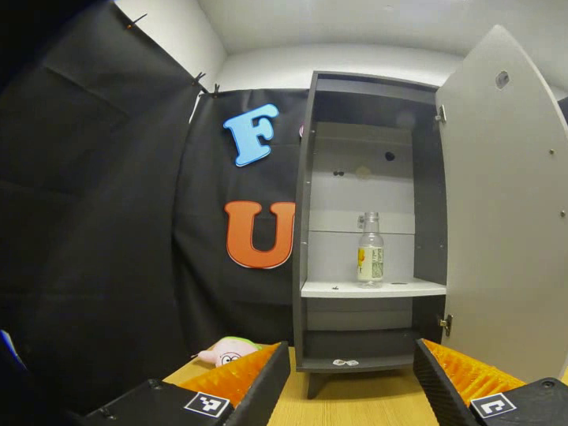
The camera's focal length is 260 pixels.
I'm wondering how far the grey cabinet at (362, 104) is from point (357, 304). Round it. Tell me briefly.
They're about 67 cm apart.

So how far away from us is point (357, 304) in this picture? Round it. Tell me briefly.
About 67 cm.

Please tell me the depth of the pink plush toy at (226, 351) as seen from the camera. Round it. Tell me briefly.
Somewhere near 57 cm.

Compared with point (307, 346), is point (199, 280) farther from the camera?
yes

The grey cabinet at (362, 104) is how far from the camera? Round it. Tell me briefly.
About 65 cm from the camera.

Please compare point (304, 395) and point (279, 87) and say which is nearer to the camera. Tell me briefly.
I'd say point (304, 395).

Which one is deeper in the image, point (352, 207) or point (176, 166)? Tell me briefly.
Farther: point (176, 166)

